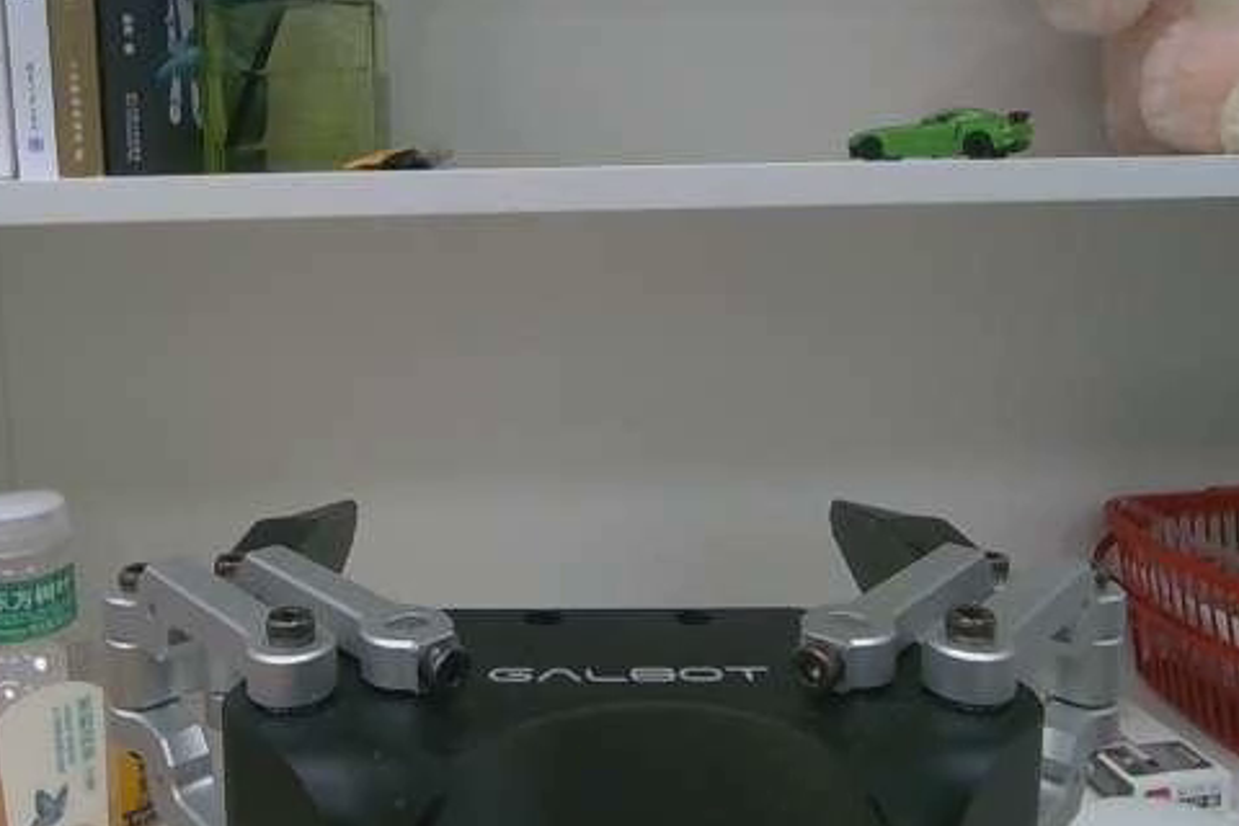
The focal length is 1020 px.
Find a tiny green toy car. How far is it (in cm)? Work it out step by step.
Location: (956, 132)
Opposite edges: (855, 134), (1031, 134)
Size in the image = 1031 − 855 = 176 px
True size ≈ 7.8 cm
Depth = focal length × true size / size in the image = 1020 × 7.8 / 176 = 45.2 cm
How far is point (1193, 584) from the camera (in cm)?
58.8
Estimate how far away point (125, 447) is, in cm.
65.7
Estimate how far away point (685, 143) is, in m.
0.66
